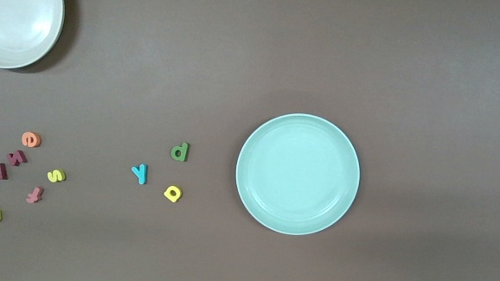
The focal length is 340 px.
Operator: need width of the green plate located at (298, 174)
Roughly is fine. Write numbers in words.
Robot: Twenty centimetres.
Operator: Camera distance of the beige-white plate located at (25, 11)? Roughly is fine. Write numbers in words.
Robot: Fifty-three centimetres.
